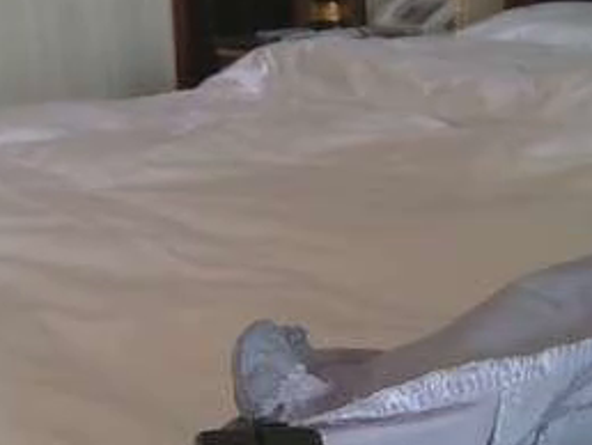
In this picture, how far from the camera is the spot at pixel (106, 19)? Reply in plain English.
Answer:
Roughly 368 cm from the viewpoint.
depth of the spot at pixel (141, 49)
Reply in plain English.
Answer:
Maybe 381 cm.
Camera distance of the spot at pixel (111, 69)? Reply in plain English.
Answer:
It's about 374 cm away.
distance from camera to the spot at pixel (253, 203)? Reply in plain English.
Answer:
Looks like 86 cm.
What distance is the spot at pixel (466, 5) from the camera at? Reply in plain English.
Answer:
Looks like 261 cm.
